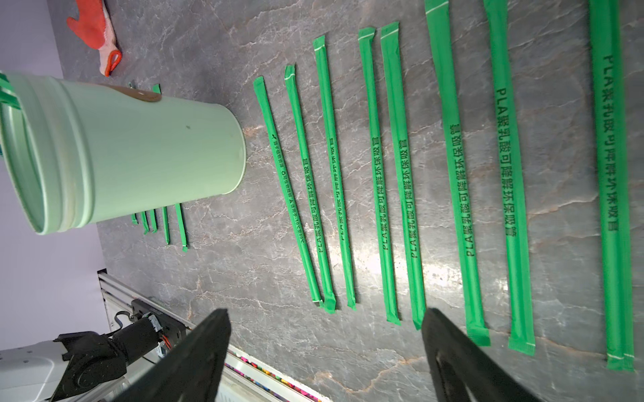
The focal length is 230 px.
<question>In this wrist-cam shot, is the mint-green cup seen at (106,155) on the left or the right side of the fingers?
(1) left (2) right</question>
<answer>(1) left</answer>
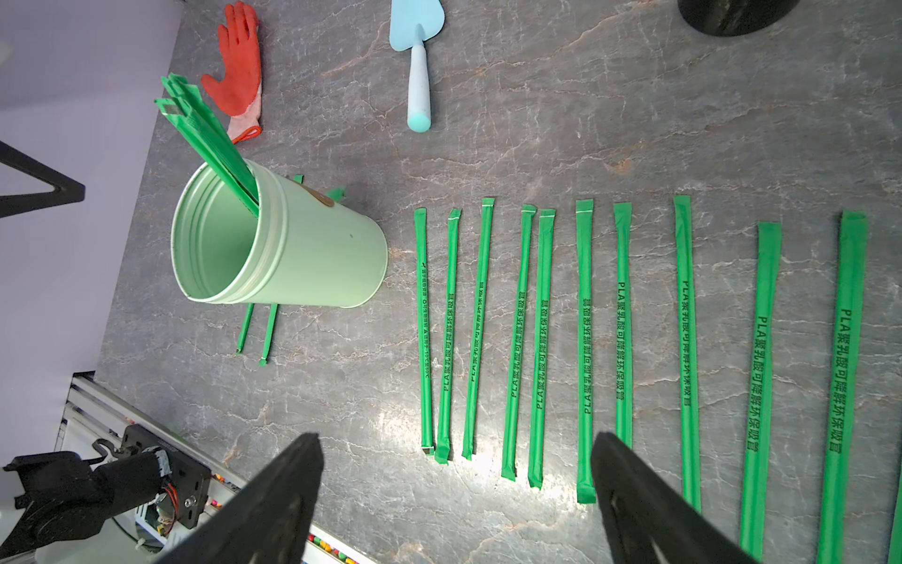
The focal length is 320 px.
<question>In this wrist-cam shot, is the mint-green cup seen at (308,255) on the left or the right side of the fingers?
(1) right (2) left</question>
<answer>(2) left</answer>
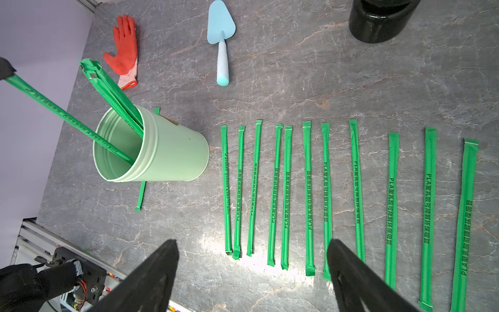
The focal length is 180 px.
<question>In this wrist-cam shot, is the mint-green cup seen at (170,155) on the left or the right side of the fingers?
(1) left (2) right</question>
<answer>(1) left</answer>
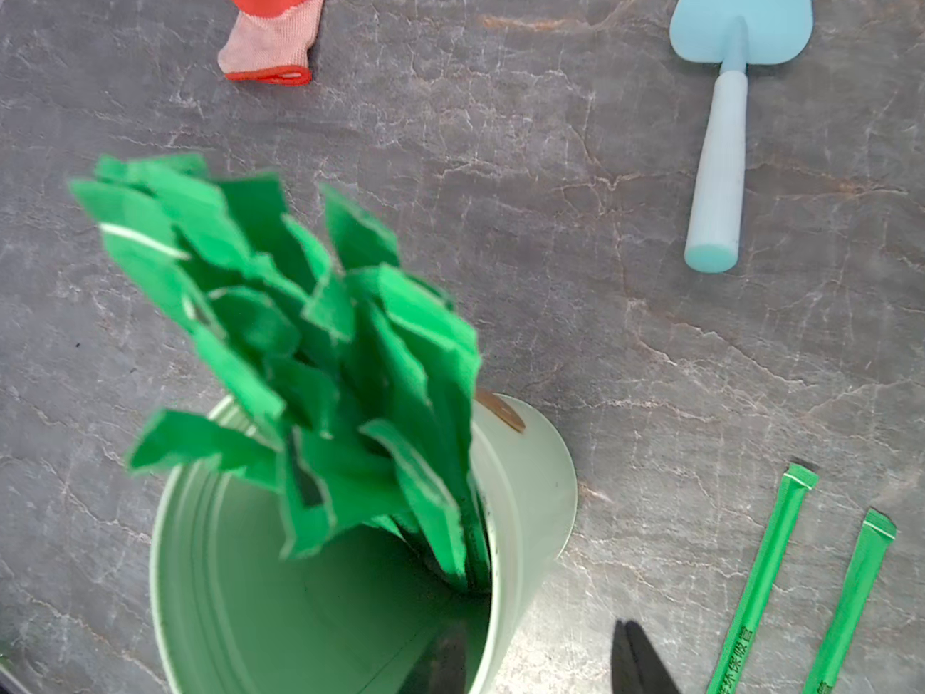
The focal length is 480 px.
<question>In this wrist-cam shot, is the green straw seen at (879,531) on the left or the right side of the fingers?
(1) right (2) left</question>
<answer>(1) right</answer>
